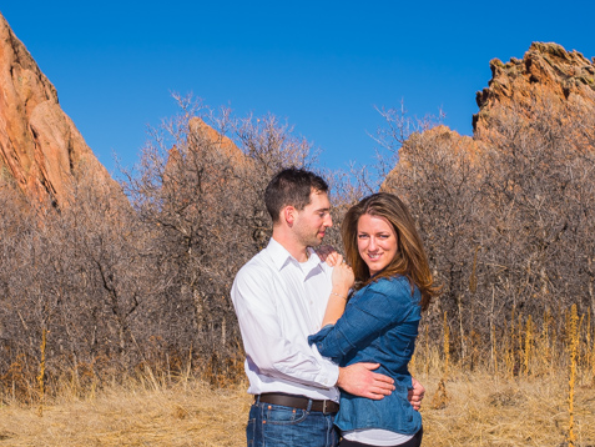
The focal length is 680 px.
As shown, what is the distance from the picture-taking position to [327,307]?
238 centimetres

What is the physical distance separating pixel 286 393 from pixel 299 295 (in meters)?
0.35

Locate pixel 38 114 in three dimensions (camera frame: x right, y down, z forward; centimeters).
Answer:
(-1890, -795, 4864)

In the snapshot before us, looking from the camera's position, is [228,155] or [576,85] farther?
[576,85]

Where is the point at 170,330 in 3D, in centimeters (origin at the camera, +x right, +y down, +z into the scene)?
(-266, 223, 1403)

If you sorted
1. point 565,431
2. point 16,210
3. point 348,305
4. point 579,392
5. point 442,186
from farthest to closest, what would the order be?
point 16,210
point 442,186
point 579,392
point 565,431
point 348,305

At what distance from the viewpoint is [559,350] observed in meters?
10.7

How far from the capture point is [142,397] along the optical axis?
8801 millimetres

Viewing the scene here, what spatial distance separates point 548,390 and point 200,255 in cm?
776

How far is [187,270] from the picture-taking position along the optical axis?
13.6 metres

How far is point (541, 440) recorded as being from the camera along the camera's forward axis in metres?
5.84

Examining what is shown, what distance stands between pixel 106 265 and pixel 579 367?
958 cm

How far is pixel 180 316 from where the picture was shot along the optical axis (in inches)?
550

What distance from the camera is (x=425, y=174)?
1362 cm

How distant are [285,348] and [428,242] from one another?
10995 millimetres

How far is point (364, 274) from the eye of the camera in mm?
2464

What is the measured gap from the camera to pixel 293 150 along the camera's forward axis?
14.0m

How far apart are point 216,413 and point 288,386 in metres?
5.57

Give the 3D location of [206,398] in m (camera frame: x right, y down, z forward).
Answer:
(-1.16, 2.23, 8.57)

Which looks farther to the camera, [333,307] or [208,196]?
[208,196]

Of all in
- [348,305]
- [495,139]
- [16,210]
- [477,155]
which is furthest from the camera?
[16,210]

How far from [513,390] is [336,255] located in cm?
586

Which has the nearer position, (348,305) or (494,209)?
(348,305)
